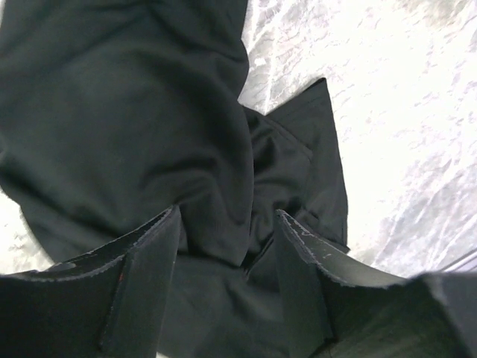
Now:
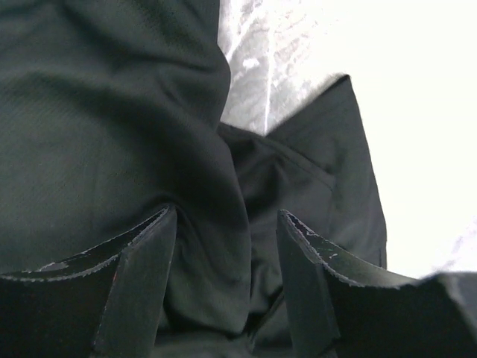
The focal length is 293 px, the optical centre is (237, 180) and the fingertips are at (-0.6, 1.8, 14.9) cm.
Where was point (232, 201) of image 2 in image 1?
[245, 160]
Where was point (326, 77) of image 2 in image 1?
[309, 78]
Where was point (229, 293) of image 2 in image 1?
[235, 232]
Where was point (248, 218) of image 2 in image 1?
[254, 178]
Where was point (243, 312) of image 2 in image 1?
[243, 249]
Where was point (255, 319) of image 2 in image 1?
[250, 257]
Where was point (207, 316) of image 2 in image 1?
[216, 246]
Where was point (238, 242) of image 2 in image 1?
[245, 193]
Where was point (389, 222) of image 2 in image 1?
[349, 198]
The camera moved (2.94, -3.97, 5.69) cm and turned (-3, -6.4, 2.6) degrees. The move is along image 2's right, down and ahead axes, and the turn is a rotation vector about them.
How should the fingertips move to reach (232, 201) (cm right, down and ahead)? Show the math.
Match in image 1: (245, 160)
Lens distortion: small
With the camera's turn undone = (245, 160) rotated by (3, 6.4, -2.6) degrees = (277, 143)
Disparity in y = 143 - 201 = -58 px
Pixels from centre = 143 - 180 = -37 px
Depth = (focal length * move down - pixels from centre * move ahead) / disparity = (293 * (-3.97) - (-37) * 5.69) / (-58) = (-1163.21 - (-210.53)) / (-58) = -952.68 / (-58) = 16.4 cm
Right of the camera = (x - centre x) * depth / focal length = (232 - 237) * 16.4 / 293 = -0.3 cm
Down from the camera = (y - centre y) * depth / focal length = (201 - 180) * 16.4 / 293 = 1.2 cm
Offset = (right, down, depth) - fingertips = (-0.3, 1.2, 16.4) - (-0.6, 1.8, 14.9) = (0.3, -0.6, 1.5) cm
Would the fingertips close on that exact spot? maybe
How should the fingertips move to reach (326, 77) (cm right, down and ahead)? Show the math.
Match in image 1: (309, 78)
Lens distortion: small
With the camera's turn undone = (309, 78) rotated by (3, 6.4, -2.6) degrees = (341, 52)
Disparity in y = 52 - 77 = -25 px
Pixels from centre = 52 - 180 = -128 px
Depth = (focal length * move down - pixels from centre * move ahead) / disparity = (293 * (-3.97) - (-128) * 5.69) / (-25) = (-1163.21 - (-728.32)) / (-25) = -434.89 / (-25) = 17.4 cm
Right of the camera = (x - centre x) * depth / focal length = (326 - 237) * 17.4 / 293 = 5.3 cm
Down from the camera = (y - centre y) * depth / focal length = (77 - 180) * 17.4 / 293 = -6.1 cm
Offset = (right, down, depth) - fingertips = (5.3, -6.1, 17.4) - (-0.6, 1.8, 14.9) = (5.9, -7.9, 2.5) cm
Would the fingertips close on that exact spot? no
